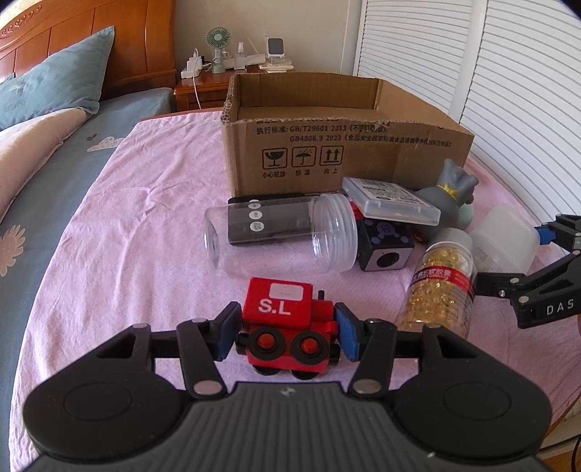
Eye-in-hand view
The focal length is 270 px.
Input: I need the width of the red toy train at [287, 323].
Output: 1.9 inches
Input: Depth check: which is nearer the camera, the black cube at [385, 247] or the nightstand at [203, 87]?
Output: The black cube
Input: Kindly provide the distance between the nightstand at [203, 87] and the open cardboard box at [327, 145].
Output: 30.9 inches
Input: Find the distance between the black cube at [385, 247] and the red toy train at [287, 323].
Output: 3.5 inches
